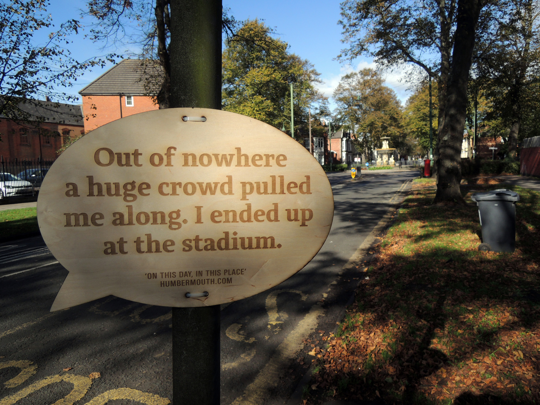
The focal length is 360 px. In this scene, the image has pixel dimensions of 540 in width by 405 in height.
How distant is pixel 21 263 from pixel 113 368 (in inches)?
212

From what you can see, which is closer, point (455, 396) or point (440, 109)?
point (455, 396)

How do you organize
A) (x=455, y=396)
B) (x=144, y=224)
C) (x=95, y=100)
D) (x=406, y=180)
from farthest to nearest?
(x=95, y=100), (x=406, y=180), (x=455, y=396), (x=144, y=224)

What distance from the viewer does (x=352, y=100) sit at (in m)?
65.2

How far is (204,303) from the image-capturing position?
4.50ft

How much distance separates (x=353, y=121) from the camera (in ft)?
217

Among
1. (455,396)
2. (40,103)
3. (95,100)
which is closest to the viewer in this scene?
(455,396)

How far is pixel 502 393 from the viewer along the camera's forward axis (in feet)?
8.69

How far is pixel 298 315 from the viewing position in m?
4.55

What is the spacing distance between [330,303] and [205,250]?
385 centimetres

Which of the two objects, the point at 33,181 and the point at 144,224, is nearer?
the point at 144,224

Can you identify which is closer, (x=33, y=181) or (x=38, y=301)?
(x=38, y=301)

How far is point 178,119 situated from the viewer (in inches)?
51.8

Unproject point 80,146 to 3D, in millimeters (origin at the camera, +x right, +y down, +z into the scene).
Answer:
(-676, -199, 1283)

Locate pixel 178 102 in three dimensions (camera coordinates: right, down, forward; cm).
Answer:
(-35, -39, 139)

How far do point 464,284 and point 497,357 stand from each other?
6.18ft

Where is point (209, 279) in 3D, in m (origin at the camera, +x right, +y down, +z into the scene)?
(-0.23, 0.30, 1.37)

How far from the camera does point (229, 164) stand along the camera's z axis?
133 centimetres

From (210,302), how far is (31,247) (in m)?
9.81

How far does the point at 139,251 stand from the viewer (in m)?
1.33

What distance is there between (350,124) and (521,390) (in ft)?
221

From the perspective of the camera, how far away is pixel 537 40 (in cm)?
1981

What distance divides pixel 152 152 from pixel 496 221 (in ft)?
21.7
